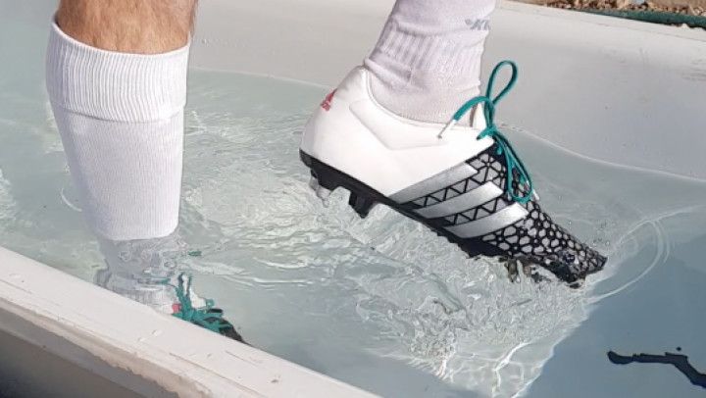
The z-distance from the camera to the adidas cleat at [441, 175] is 131 cm.
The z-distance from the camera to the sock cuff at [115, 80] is 114 cm.
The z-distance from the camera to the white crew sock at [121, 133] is 117 cm.
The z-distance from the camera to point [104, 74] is 114 cm.
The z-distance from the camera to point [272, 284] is 146 cm.
